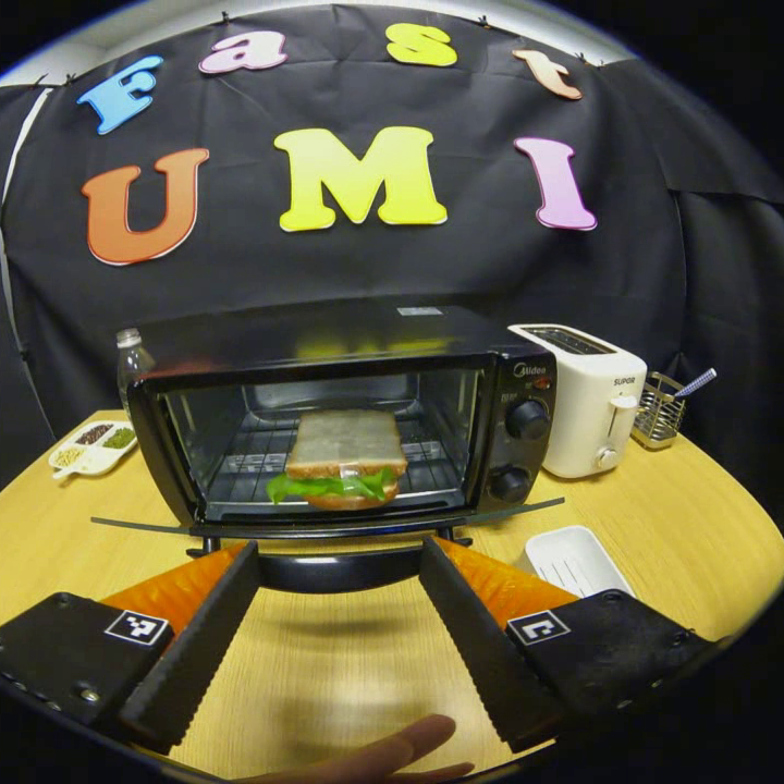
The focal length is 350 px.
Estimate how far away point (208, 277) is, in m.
0.621
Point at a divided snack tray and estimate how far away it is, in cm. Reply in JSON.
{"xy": [95, 458], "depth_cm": 43.9}
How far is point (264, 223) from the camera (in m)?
0.586
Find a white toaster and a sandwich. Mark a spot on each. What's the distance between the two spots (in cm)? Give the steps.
White toaster: pixel (598, 368), depth: about 28.3 cm
Sandwich: pixel (346, 461), depth: about 27.9 cm
Gap in the image plane: about 27.1 cm
Depth gap = 28.3 - 27.9 = 0.4 cm
Straight-line distance = sqrt(gap in the image plane^2 + depth gap^2) = sqrt(27.1^2 + 0.4^2) = 27.1 cm
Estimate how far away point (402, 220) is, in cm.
58.0
